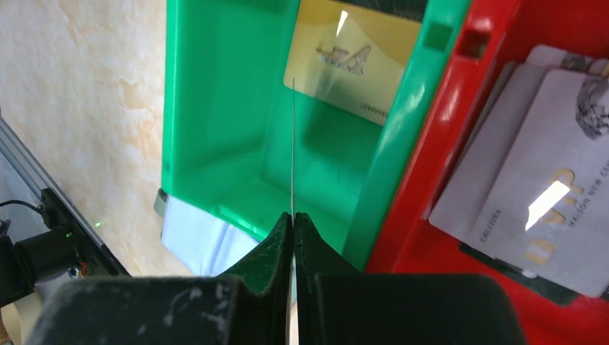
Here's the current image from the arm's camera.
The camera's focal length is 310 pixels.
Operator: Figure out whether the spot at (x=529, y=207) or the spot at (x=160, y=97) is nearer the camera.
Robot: spot at (x=529, y=207)
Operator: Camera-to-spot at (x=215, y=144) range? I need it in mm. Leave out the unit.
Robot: 185
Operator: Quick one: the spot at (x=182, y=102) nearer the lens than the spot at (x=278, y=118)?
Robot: Yes
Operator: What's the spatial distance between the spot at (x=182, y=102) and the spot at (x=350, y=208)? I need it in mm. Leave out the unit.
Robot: 117
